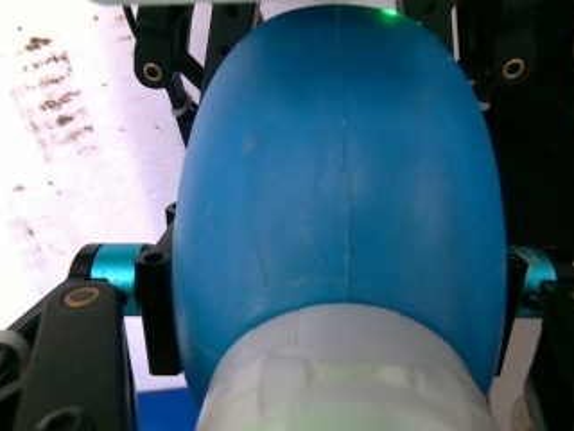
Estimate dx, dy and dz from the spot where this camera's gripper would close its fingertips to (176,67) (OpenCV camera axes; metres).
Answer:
(-0.043, -0.056, 0.012)

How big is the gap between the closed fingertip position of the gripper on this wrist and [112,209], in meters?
0.19

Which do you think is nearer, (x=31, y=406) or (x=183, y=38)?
(x=31, y=406)

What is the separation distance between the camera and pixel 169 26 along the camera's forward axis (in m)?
0.12

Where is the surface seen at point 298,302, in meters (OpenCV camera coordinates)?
(0.002, 0.015, 0.066)

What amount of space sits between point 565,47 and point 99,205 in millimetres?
354

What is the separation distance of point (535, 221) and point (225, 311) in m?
0.37

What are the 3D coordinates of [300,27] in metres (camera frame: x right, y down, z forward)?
(0.003, -0.038, 0.079)

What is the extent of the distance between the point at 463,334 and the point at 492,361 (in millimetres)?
11

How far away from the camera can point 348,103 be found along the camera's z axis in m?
0.07

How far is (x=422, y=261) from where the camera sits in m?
0.07

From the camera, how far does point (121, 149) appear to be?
0.25 m

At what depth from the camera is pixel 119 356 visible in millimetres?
60

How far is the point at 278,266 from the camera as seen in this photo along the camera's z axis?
6.7 centimetres

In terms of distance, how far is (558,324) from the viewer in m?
0.07

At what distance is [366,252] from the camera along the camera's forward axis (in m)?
0.07

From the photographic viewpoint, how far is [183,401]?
29.2 centimetres

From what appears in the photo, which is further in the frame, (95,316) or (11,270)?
(11,270)

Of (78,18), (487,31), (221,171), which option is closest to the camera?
(221,171)

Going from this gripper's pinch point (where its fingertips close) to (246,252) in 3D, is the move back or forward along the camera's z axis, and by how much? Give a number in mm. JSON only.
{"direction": "back", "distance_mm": 45}

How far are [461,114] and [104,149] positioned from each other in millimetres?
229

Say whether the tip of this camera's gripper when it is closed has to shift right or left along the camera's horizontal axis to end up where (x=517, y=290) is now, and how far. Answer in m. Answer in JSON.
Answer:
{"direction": "right", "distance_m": 0.044}

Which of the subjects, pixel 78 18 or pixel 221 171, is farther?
pixel 78 18

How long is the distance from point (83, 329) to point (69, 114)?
8.58 inches

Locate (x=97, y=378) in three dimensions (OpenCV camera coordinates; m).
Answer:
(-0.028, 0.024, 0.056)

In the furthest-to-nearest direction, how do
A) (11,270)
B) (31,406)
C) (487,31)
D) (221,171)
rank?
(11,270) → (487,31) → (221,171) → (31,406)
